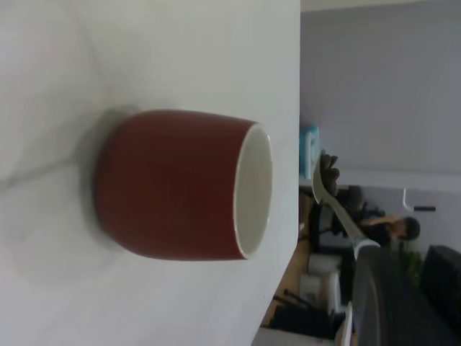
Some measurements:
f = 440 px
Query: Camera-to-red cup range?
A: 21.5 centimeters B: 13.0 centimeters
Result: A: 21.5 centimeters
Query: Confirm or deny: the red cup is wider than 7 centimeters.
A: No B: Yes
Result: B: Yes
